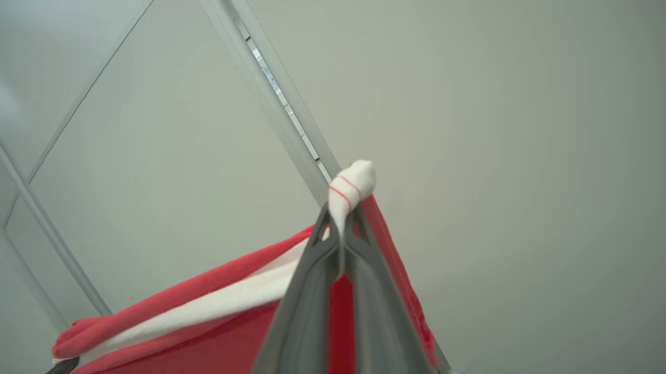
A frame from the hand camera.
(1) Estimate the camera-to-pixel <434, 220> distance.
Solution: about 45.2 cm
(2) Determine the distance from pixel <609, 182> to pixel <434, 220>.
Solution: about 26.5 cm
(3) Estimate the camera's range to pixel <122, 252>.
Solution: about 70.2 cm
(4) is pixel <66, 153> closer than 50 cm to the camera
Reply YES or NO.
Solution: NO
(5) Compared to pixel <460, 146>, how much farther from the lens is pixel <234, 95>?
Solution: about 7.8 cm
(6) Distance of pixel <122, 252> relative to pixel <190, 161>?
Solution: about 39.4 cm
